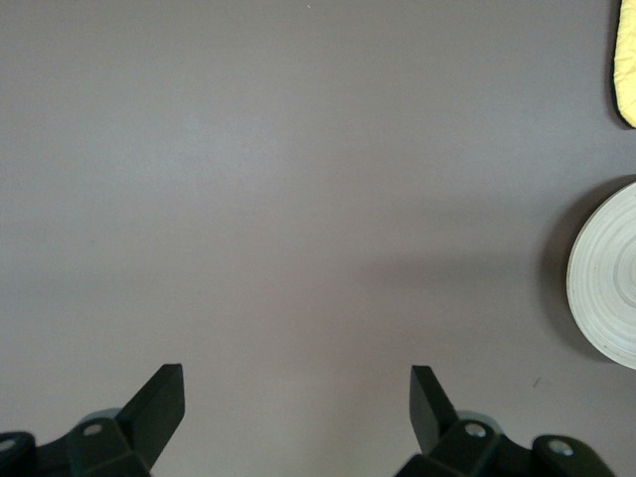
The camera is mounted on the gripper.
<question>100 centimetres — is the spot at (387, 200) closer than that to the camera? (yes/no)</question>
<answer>Yes</answer>
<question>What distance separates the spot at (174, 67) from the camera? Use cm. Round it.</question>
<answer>56 centimetres</answer>
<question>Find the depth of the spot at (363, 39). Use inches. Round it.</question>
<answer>22 inches</answer>
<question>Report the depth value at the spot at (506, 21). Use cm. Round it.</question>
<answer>54 centimetres</answer>
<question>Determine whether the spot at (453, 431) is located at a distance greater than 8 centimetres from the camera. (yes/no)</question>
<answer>Yes</answer>
